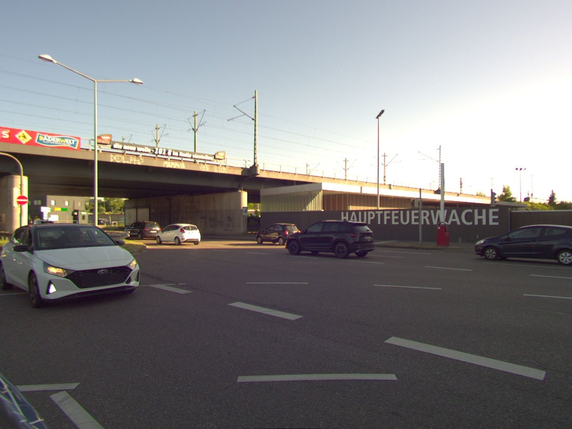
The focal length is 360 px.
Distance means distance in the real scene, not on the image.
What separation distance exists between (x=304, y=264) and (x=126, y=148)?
931 inches

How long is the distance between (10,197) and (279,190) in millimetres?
21841

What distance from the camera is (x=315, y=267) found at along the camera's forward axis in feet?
37.9

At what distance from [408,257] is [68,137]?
2618 cm

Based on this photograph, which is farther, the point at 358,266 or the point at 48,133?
the point at 48,133

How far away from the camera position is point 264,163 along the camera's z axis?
131 ft

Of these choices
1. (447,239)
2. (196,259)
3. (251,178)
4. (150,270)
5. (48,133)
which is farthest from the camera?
(251,178)

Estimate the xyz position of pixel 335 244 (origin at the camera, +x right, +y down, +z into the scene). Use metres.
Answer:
(2.08, 1.21, 14.86)

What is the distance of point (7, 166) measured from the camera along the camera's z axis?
1060 inches

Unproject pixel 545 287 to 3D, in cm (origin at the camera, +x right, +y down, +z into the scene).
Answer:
(571, 157, 778)

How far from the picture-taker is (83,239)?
29.3 ft

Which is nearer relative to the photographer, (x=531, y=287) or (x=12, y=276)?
(x=12, y=276)

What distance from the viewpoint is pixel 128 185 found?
119 feet

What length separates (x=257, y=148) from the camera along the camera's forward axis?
38.6 m

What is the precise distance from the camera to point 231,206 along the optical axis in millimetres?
40003

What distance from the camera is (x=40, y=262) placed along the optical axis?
659cm

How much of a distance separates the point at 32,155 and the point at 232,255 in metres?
19.4

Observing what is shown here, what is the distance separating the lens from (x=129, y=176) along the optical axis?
107ft

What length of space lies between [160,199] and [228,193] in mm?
11070

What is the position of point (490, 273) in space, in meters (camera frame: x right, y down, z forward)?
(5.96, 1.67, 10.34)

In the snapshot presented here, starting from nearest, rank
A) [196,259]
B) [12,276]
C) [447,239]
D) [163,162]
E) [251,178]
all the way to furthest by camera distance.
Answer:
[12,276], [196,259], [447,239], [163,162], [251,178]

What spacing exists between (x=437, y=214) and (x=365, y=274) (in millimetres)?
17675

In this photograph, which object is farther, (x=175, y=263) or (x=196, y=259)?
(x=196, y=259)
